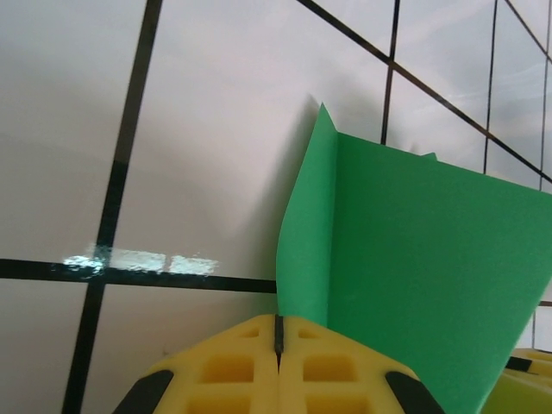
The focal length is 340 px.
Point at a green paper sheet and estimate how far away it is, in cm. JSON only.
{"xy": [418, 256], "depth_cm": 10.5}
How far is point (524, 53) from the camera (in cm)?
24.7
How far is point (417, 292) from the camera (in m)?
0.10
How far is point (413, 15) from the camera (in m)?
0.16
